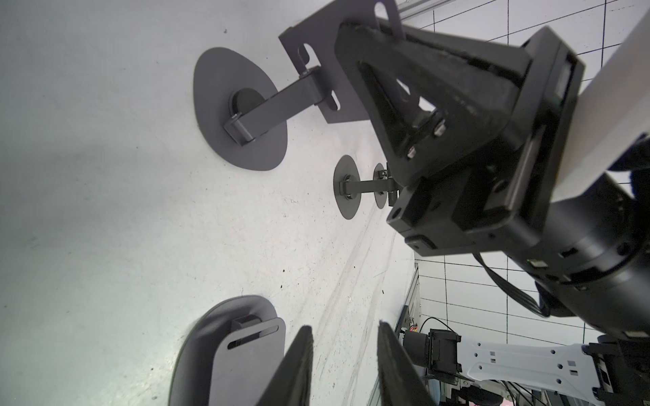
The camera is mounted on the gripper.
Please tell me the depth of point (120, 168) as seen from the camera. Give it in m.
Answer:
0.112 m
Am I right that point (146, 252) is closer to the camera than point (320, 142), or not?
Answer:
Yes
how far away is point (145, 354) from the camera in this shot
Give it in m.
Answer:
0.119 m
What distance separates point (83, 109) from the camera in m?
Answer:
0.102 m
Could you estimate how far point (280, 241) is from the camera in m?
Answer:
0.210 m
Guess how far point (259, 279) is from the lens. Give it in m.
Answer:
0.186 m
